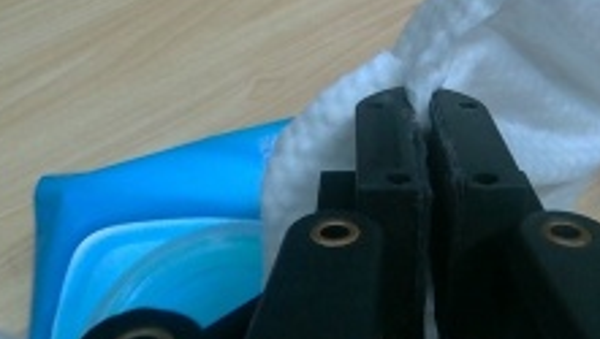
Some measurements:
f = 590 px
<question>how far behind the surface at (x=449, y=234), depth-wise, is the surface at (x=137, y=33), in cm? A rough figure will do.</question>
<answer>26</answer>
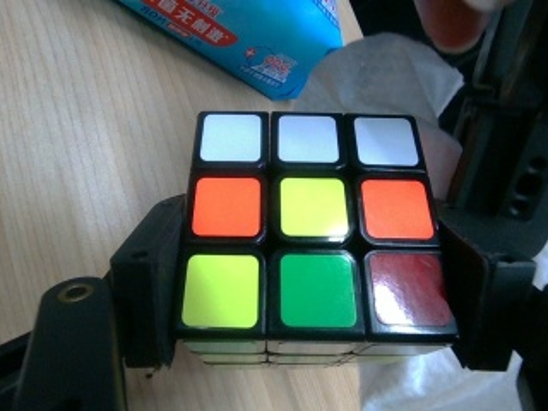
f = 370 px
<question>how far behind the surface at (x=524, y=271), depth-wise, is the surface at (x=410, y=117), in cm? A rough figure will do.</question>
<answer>2</answer>
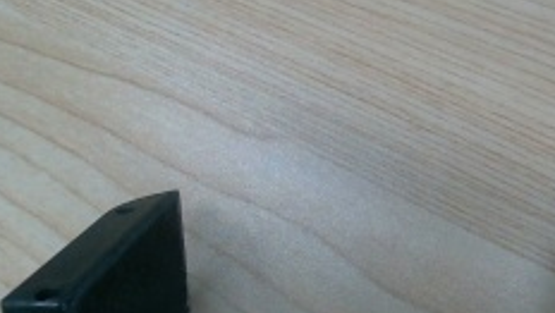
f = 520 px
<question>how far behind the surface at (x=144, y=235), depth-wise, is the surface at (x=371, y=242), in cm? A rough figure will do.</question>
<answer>3</answer>
